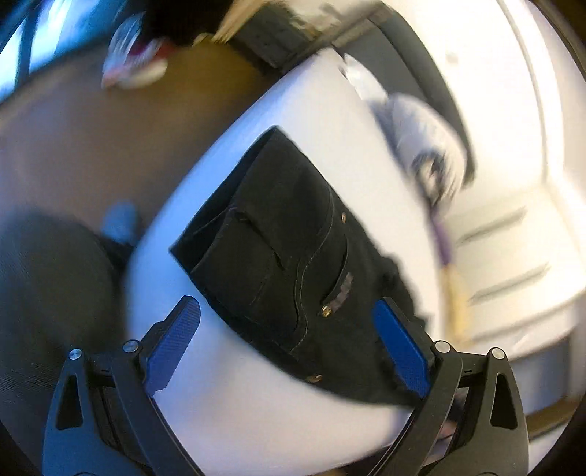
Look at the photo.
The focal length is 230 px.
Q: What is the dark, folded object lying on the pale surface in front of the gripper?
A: It appears to be a folded pair of dark trousers.
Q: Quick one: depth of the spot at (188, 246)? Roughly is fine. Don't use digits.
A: One hundred forty-nine millimetres.
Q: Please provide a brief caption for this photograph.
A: Robot gripper above a garment on a bed
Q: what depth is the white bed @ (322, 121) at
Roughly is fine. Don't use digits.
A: Four hundred forty-eight millimetres.
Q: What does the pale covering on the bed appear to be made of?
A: Woven fabric
